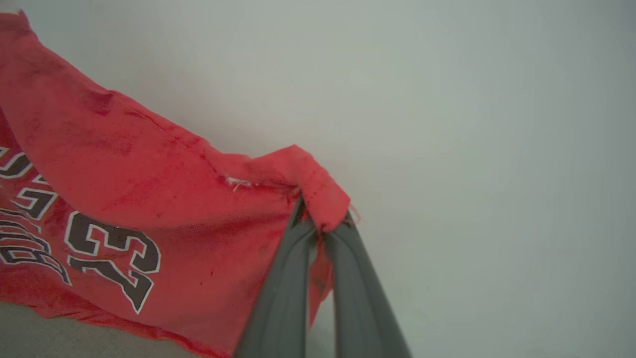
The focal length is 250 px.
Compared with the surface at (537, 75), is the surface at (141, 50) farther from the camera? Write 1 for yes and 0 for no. 1
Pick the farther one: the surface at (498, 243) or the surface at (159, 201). the surface at (498, 243)
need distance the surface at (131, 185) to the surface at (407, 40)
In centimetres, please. 25.8 centimeters
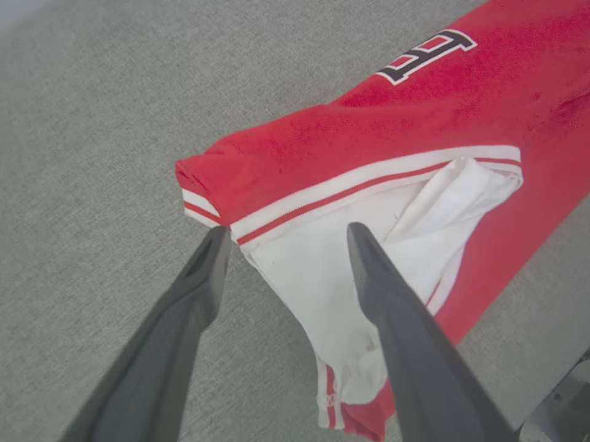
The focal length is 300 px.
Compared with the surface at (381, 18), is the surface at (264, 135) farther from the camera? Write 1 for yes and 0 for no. 0
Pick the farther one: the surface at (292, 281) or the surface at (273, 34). the surface at (273, 34)
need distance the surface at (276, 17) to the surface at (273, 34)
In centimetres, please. 1.6 centimeters
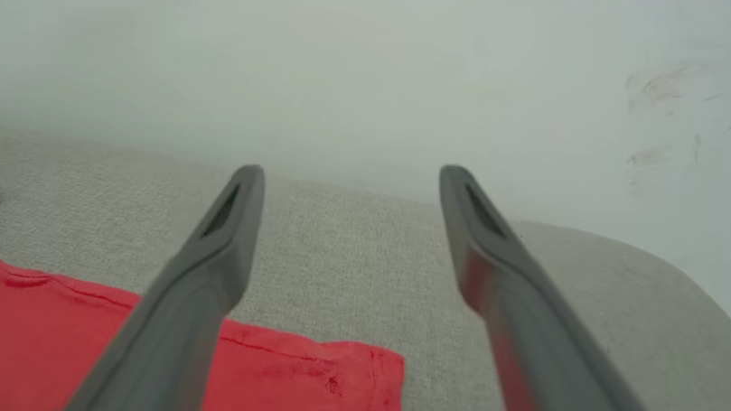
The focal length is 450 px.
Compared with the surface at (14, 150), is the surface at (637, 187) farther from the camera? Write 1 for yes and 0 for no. 1
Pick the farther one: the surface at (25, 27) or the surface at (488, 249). the surface at (25, 27)
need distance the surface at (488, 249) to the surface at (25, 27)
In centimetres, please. 70.8 centimeters
